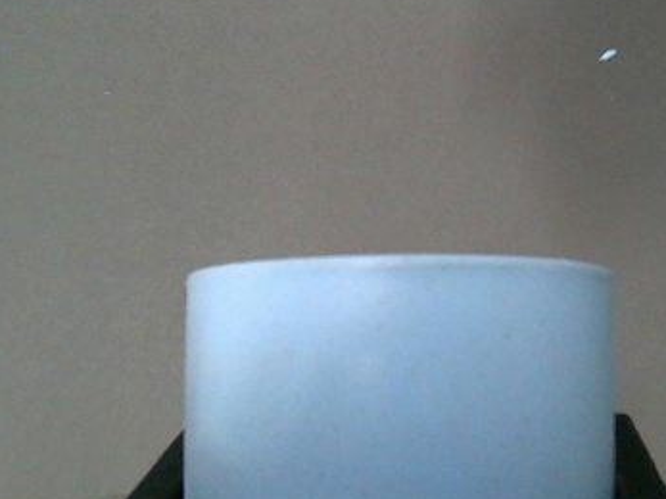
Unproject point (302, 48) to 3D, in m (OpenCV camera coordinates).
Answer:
(-0.014, -0.094, 0.347)

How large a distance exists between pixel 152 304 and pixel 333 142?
0.117 metres

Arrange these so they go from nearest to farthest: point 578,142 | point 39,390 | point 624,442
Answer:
point 624,442 → point 578,142 → point 39,390

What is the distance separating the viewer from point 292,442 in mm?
113

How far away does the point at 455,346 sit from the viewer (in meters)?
0.111

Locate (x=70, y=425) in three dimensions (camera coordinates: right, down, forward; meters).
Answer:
(-0.126, 0.085, 0.392)

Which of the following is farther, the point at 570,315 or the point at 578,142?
the point at 578,142

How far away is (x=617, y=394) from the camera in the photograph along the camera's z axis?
0.360 metres

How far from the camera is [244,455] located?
0.387 feet

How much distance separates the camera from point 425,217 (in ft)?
1.165

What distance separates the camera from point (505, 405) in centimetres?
11.2

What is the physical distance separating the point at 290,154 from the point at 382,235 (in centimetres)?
5.8

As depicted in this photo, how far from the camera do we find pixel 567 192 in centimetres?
34.5

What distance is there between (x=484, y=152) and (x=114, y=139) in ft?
0.573

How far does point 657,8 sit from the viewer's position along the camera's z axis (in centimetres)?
32.5

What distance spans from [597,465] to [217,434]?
63mm

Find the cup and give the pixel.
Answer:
[400, 438]

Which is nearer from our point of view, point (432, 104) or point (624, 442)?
point (624, 442)
